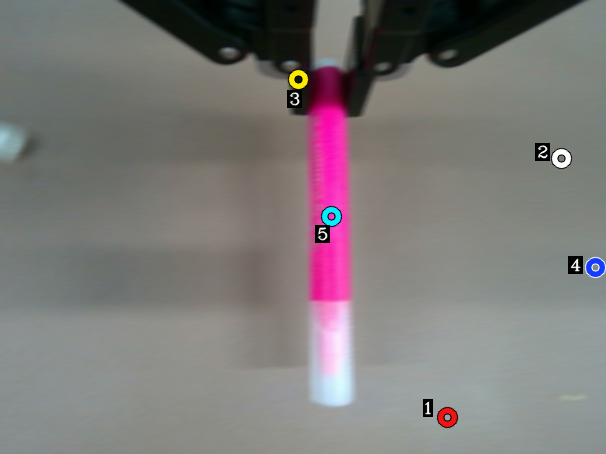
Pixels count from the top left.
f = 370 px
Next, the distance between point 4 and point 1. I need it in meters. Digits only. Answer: 0.123
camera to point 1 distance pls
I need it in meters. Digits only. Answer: 0.178
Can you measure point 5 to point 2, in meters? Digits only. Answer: 0.180
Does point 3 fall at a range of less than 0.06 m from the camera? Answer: no
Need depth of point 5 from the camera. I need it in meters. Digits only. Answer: 0.137
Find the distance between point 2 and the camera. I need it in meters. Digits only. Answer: 0.227
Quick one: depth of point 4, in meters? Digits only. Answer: 0.207
